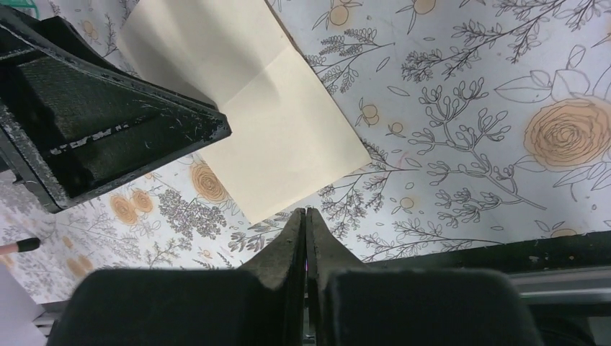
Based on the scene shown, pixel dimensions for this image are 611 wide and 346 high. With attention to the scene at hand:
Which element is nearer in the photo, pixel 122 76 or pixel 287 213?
pixel 122 76

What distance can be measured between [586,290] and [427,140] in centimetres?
13.9

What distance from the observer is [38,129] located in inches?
5.04

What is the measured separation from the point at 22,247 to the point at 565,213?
2.150 ft

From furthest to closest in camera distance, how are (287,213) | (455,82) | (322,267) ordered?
(287,213) > (455,82) > (322,267)

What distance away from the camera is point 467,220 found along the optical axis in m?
0.207

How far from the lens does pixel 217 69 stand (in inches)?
9.08

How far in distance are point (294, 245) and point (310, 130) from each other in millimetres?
138

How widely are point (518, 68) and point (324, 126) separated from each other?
11.6 cm

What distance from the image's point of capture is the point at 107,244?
16.03 inches

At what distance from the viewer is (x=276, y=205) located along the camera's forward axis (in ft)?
0.867

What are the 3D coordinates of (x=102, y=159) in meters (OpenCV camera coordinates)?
(-0.096, -0.008, 0.144)

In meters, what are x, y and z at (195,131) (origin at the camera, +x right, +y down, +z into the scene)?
(-0.058, -0.023, 0.160)

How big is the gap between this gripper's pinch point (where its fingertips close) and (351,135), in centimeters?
8.4

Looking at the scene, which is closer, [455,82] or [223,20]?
[455,82]

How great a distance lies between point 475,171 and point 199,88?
0.207 meters

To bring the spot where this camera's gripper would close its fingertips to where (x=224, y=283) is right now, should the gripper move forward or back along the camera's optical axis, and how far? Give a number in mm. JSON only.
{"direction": "back", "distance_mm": 117}

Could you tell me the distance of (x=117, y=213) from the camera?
14.39 inches

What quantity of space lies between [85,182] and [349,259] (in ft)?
0.418

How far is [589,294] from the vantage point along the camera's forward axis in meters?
0.195

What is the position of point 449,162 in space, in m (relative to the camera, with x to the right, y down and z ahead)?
(0.089, -0.009, 0.196)

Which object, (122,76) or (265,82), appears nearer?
(122,76)

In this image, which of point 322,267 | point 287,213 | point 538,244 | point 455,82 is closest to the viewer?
point 322,267

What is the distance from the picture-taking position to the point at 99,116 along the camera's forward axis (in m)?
0.141

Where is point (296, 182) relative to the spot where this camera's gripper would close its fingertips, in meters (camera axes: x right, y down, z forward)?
(-0.009, -0.013, 0.098)

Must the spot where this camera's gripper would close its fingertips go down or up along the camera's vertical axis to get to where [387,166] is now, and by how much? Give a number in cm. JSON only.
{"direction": "up", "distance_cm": 2.5}

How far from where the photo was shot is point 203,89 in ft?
0.797
